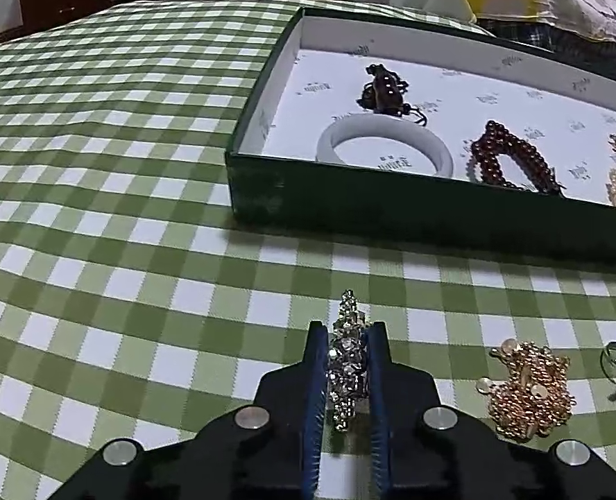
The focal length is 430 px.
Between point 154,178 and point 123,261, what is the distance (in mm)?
53

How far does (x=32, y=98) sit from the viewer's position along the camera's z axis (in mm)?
256

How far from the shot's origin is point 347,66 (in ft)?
0.96

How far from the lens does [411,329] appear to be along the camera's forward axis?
148mm

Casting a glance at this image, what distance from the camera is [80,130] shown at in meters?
0.22

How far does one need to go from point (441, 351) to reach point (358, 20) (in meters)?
0.26

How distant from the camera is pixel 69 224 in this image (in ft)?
0.57

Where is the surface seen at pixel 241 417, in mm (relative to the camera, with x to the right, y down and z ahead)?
(-14, 34, 81)

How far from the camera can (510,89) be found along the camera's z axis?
0.29 metres

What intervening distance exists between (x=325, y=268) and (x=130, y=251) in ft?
0.26

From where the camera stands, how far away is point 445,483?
6.5 centimetres

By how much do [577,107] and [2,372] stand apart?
41.0 centimetres

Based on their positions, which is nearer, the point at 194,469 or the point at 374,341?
the point at 194,469

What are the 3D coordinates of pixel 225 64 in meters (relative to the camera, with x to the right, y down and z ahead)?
(-0.063, -0.135, 0.291)

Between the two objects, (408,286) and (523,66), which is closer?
(408,286)

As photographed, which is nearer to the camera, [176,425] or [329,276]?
[176,425]

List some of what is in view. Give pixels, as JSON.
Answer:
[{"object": "white bangle", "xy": [383, 144]}]

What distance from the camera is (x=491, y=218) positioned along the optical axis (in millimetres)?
160
